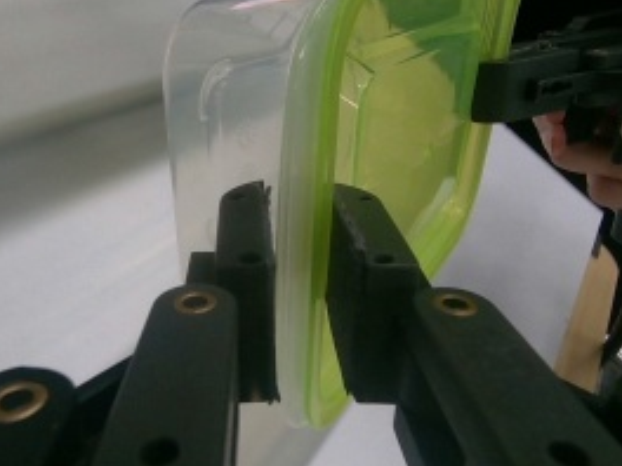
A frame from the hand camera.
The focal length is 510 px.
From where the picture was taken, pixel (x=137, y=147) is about 263 millimetres away.
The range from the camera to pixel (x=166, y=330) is 67 millimetres.
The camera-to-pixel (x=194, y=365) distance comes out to 61 millimetres.
